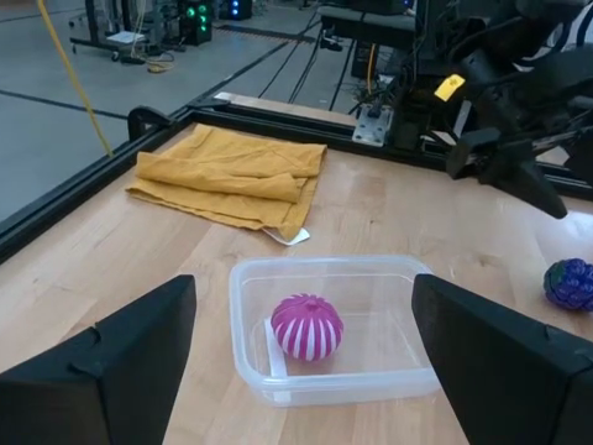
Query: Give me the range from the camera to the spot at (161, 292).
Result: 9.1 cm
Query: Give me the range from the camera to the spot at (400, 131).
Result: 64.5 cm
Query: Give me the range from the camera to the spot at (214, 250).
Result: 42.5 cm
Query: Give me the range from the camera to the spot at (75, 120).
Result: 273.3 cm
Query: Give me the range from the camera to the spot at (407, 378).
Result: 26.8 cm
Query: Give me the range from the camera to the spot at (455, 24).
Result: 47.5 cm
